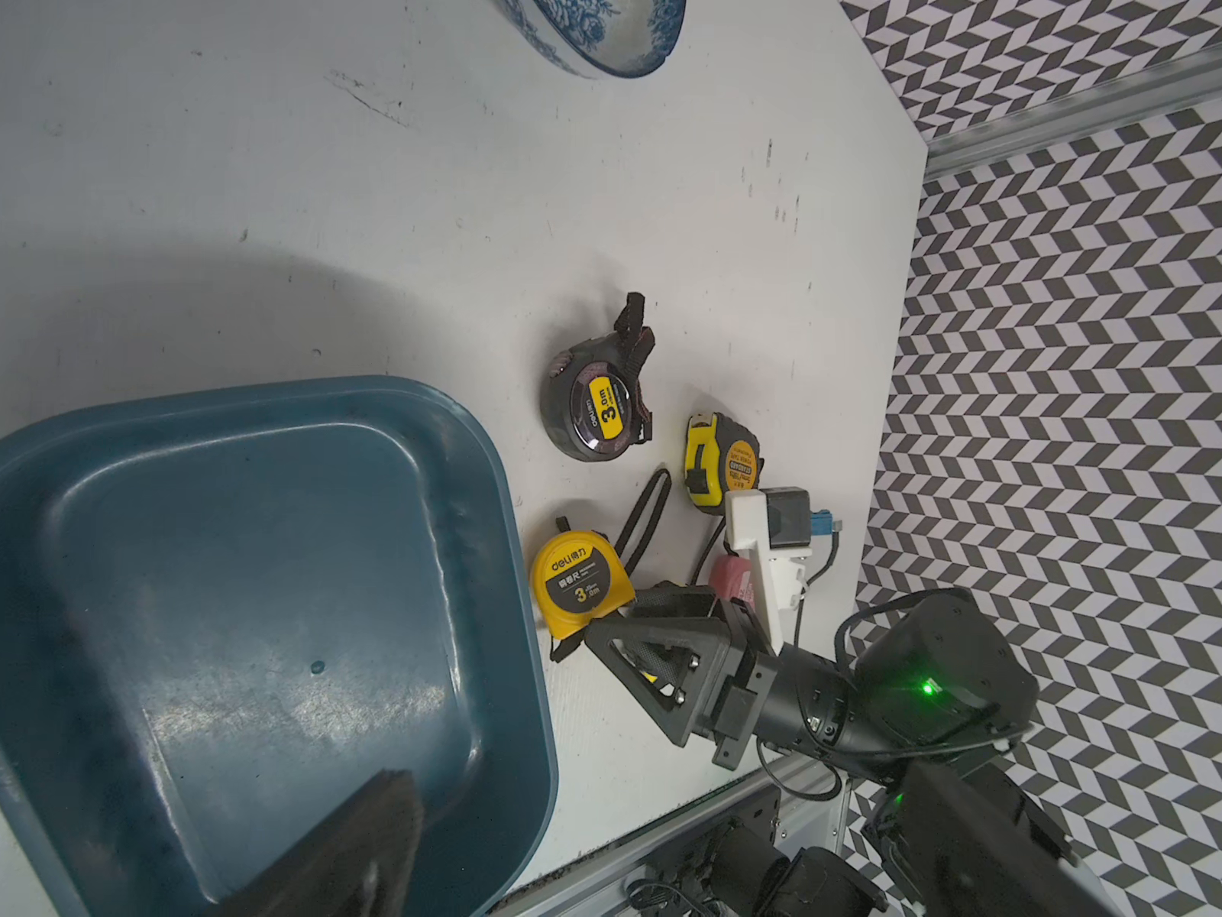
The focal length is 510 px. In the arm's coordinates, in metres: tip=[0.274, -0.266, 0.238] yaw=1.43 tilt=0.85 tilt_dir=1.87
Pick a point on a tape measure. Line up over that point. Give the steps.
Tape measure: at (722, 453)
Spot straight below the gripper: (303, 547)
Error right in the picture ≈ 0.280 m
Error up in the picture ≈ 0.027 m
Picture right, in the arm's axes = (cos(yaw), sin(yaw)) = (cos(1.43), sin(1.43)) = (0.140, 0.990)
Picture up, in the arm's axes = (-sin(yaw), cos(yaw)) = (-0.990, 0.140)
Move = error right × picture right + error up × picture up = 0.280 × (0.140, 0.990) + 0.027 × (-0.990, 0.140) = (0.012, 0.281) m
New position = tip + move = (0.274, -0.266) + (0.012, 0.281) = (0.286, 0.015) m
Distance to move = √(0.012² + 0.281²) = 0.281 m
Lined up already (within 0.02 m)? 0.281 ≥ 0.02, so no
